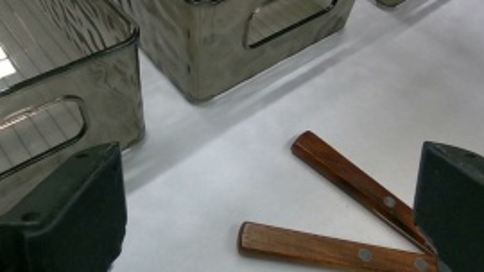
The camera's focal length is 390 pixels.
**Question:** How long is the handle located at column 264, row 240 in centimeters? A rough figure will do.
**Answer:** 10 cm

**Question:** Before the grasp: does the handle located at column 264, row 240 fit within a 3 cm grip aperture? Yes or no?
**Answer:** Yes

